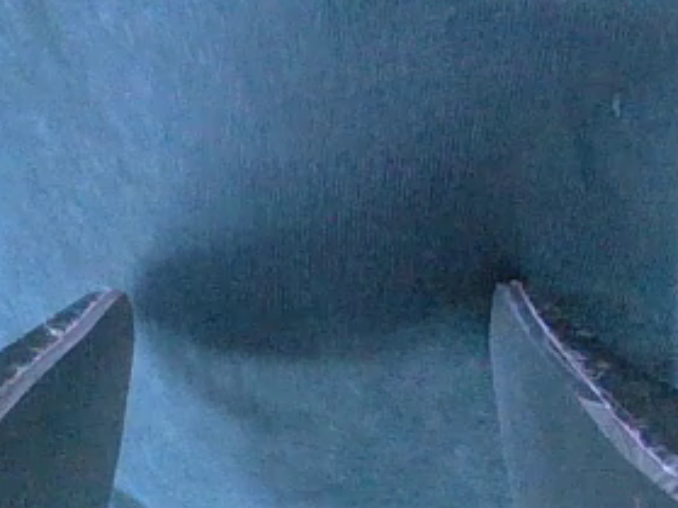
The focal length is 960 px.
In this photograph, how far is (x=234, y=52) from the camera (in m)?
0.140

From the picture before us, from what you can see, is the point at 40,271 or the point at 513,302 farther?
the point at 40,271

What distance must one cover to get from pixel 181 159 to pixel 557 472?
2.97 inches

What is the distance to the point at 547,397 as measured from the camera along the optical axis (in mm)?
112

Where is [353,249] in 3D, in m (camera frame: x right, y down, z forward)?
(0.002, -0.001, 0.149)

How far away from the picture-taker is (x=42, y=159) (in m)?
0.159

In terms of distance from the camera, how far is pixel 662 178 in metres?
0.138

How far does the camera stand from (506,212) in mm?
143

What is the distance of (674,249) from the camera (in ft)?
0.467

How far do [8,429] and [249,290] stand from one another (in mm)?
63

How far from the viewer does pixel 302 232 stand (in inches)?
5.89

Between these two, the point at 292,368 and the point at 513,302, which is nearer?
the point at 513,302

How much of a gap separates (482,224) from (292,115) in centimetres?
3.3

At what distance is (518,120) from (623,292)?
0.105 feet

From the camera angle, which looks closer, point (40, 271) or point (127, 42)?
point (127, 42)

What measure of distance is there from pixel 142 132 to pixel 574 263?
7.0 cm

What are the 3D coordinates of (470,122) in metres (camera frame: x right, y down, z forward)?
(0.019, -0.019, 0.137)

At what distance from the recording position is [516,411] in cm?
13.2

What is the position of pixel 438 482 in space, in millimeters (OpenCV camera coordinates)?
(17, 38, 165)

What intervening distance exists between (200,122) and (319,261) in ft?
0.093

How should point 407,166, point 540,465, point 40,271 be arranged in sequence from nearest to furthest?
point 540,465, point 407,166, point 40,271

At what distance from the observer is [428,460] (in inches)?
6.47

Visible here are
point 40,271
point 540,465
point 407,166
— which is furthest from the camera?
point 40,271
